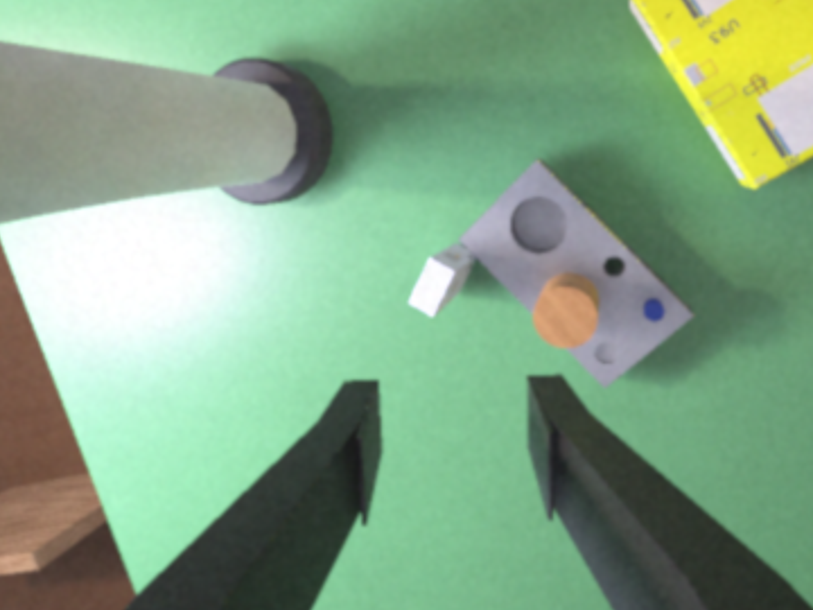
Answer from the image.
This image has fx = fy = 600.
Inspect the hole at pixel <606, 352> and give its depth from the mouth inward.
approximately 0.003 meters

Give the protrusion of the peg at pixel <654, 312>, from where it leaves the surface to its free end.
approximately 0.010 meters

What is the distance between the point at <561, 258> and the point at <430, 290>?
approximately 0.074 meters

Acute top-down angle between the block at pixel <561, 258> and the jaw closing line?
approximately 45 degrees

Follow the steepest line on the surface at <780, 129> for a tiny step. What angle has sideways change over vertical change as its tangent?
approximately 90 degrees

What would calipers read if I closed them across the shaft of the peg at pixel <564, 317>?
approximately 0.031 meters

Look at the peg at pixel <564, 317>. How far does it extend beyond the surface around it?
approximately 0.036 meters

